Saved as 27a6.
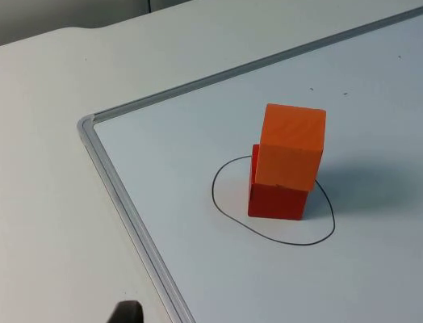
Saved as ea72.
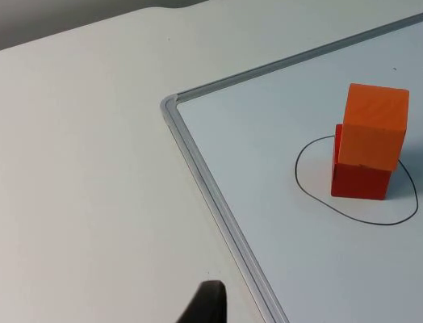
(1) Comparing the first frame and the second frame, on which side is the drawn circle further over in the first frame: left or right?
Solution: Left
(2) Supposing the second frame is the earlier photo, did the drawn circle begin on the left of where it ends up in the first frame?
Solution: No
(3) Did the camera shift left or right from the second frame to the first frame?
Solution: Right
